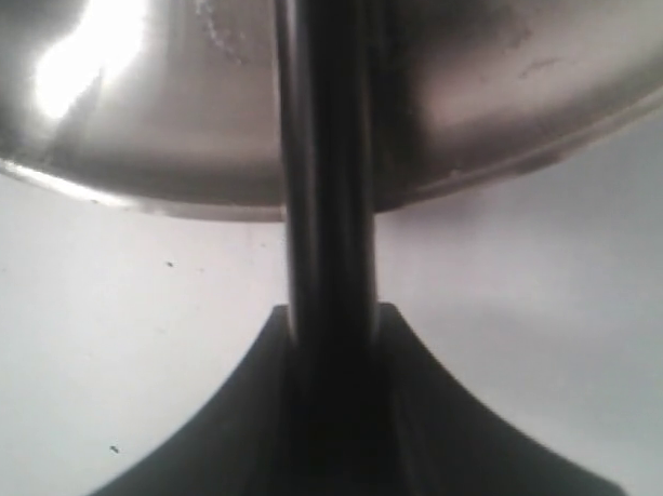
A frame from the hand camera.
From where the picture was taken, the black knife @ (326, 152) is about 9 cm away.
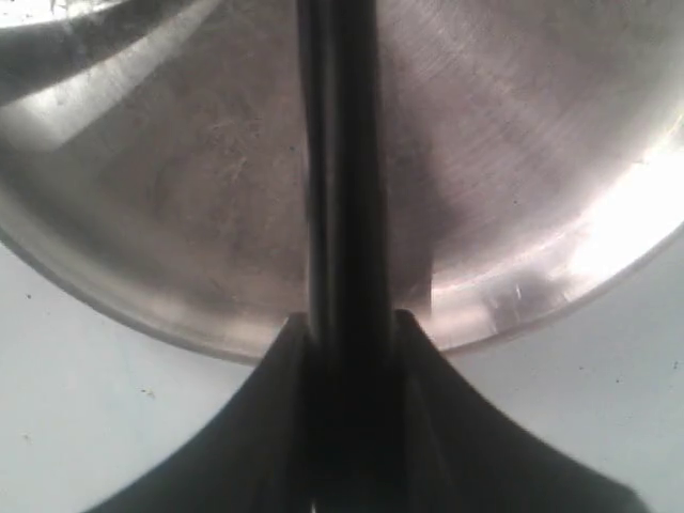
From where the picture was taken, the plate @ (161, 214) is about 17 cm away.
